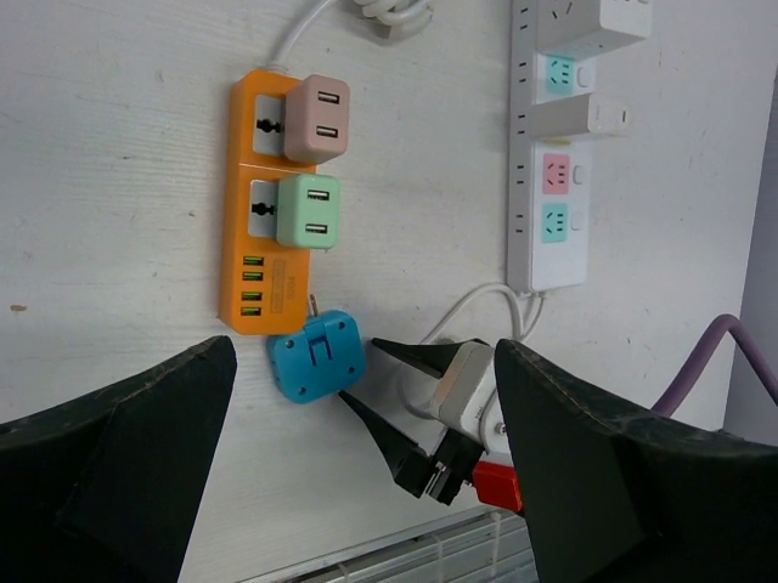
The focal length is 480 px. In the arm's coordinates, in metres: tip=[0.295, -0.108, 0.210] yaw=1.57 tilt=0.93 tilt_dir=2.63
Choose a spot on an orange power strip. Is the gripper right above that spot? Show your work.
Orange power strip: at (263, 300)
Where the gripper would land: (220, 297)
Offset right in the picture ≈ 0.023 m
Offset up in the picture ≈ -0.002 m
Picture right, in the arm's axes = (cos(yaw), sin(yaw)) = (cos(1.57), sin(1.57)) = (0.001, 1.000)
Picture up, in the arm's axes = (-sin(yaw), cos(yaw)) = (-1.000, 0.001)
Move = offset right × picture right + offset up × picture up = 0.023 × (0.001, 1.000) + (-0.002) × (-1.000, 0.001) = (0.002, 0.023) m
Goal = tip + move = (0.295, -0.108) + (0.002, 0.023) = (0.297, -0.085) m
Distance to move = √(0.002² + 0.023²) = 0.023 m
Lined up (within 0.02 m)? 0.023 ≥ 0.02, so no
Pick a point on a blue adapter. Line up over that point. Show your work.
Blue adapter: at (317, 361)
Where the gripper would land: (220, 297)
Offset right in the picture ≈ 0.066 m
Offset up in the picture ≈ -0.050 m
Picture right, in the arm's axes = (cos(yaw), sin(yaw)) = (cos(1.57), sin(1.57)) = (0.001, 1.000)
Picture up, in the arm's axes = (-sin(yaw), cos(yaw)) = (-1.000, 0.001)
Move = offset right × picture right + offset up × picture up = 0.066 × (0.001, 1.000) + (-0.050) × (-1.000, 0.001) = (0.050, 0.066) m
Goal = tip + move = (0.295, -0.108) + (0.050, 0.066) = (0.345, -0.042) m
Distance to move = √(0.050² + 0.066²) = 0.083 m
Lined up before moving (within 0.02 m)? 0.083 ≥ 0.02, so no
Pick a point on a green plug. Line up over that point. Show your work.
Green plug: at (309, 197)
Where the gripper would land: (220, 297)
Offset right in the picture ≈ 0.033 m
Offset up in the picture ≈ 0.057 m
Picture right, in the arm's axes = (cos(yaw), sin(yaw)) = (cos(1.57), sin(1.57)) = (0.001, 1.000)
Picture up, in the arm's axes = (-sin(yaw), cos(yaw)) = (-1.000, 0.001)
Move = offset right × picture right + offset up × picture up = 0.033 × (0.001, 1.000) + 0.057 × (-1.000, 0.001) = (-0.057, 0.033) m
Goal = tip + move = (0.295, -0.108) + (-0.057, 0.033) = (0.238, -0.075) m
Distance to move = √((-0.057)² + 0.033²) = 0.066 m
Lined up before moving (within 0.02 m)? 0.066 ≥ 0.02, so no
